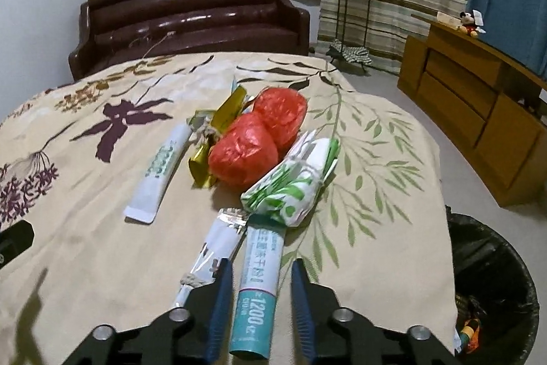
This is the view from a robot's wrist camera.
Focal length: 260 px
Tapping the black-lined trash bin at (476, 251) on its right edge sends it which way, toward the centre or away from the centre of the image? toward the centre
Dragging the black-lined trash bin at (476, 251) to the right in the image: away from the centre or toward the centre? away from the centre
